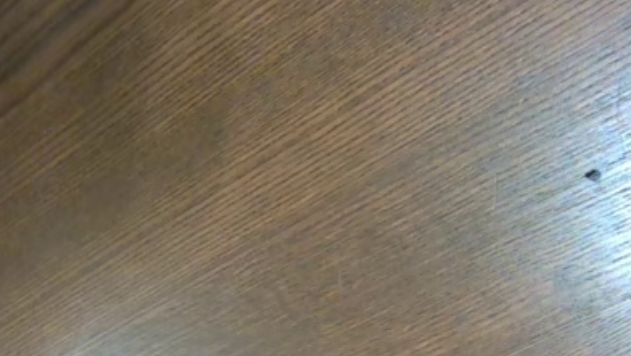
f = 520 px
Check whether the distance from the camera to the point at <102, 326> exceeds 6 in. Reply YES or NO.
YES.
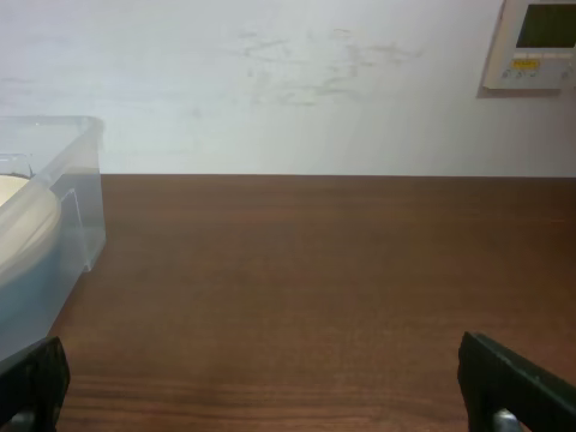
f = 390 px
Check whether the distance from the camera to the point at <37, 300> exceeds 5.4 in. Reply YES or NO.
YES.
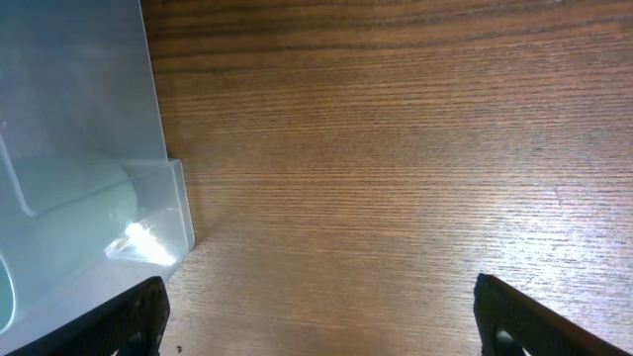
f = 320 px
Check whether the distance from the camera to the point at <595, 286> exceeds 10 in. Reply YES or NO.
NO.
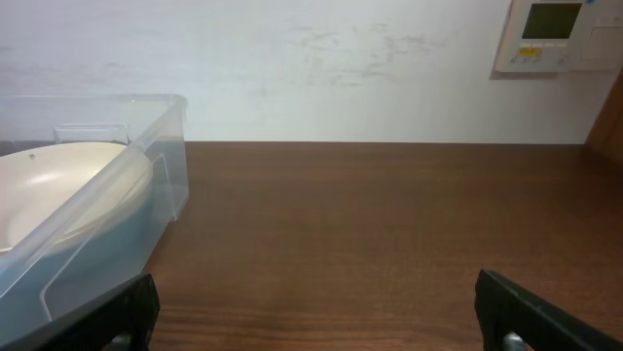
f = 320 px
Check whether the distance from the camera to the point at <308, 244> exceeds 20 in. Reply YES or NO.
NO.
